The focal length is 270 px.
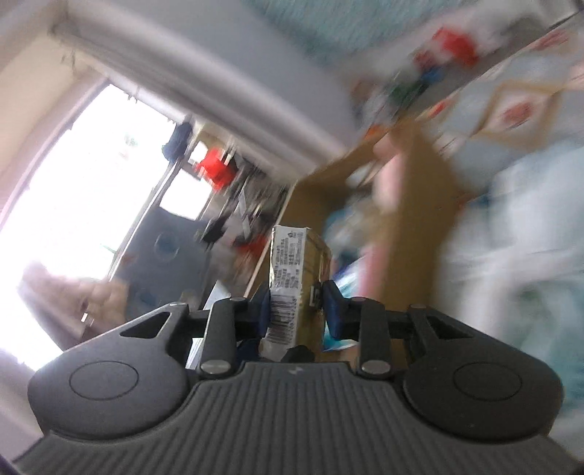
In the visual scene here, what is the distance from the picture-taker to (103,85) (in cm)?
224.4

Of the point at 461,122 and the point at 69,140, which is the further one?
the point at 69,140

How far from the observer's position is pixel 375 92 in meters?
1.649

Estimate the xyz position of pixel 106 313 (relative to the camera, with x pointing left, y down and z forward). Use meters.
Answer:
(1.357, 0.643, 1.568)

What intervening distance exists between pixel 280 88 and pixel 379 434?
1.681m

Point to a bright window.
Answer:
[73,175]

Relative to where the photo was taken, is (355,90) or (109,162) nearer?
(355,90)

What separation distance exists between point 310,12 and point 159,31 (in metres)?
0.950

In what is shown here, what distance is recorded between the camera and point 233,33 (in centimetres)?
138.9

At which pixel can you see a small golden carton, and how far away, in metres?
[298,270], 0.118 metres

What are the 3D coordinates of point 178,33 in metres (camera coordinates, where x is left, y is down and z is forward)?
(0.677, -1.113, 1.205)

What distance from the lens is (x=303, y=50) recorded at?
65.42 inches

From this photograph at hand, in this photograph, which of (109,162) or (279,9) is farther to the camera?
(109,162)

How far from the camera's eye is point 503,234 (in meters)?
0.142

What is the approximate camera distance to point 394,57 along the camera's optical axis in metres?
1.468

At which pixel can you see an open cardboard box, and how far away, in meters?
(420, 227), 0.262 meters

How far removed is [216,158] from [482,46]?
2.107 meters

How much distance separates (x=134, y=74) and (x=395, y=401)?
1.950 meters

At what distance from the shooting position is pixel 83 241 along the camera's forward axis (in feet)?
6.642

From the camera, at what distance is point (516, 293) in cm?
12.1
